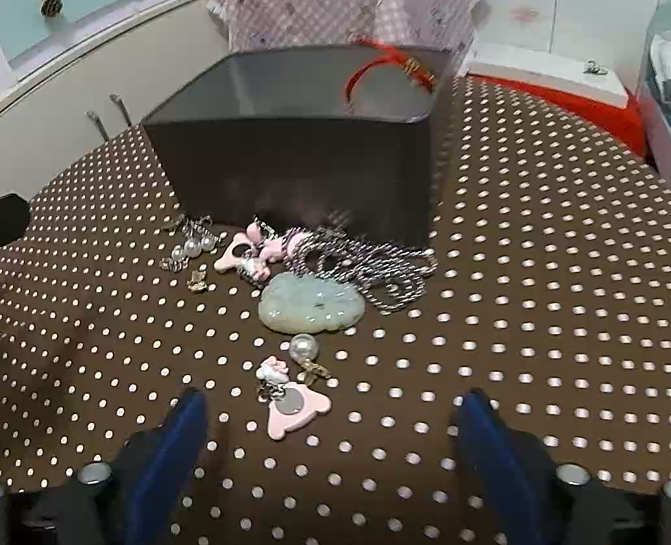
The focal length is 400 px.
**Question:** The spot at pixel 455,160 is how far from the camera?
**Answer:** 231 millimetres

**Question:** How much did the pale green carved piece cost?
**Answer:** Can't tell from the photo.

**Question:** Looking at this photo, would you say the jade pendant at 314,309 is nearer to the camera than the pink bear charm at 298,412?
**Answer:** no

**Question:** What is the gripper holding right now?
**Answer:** Nothing.

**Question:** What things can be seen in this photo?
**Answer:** A dark open box, a red cord, a pale green carved pendant, pink charms, pearl-like beads and silvery chains are on a brown cloth with white dots, with gripper fingers at the edge.

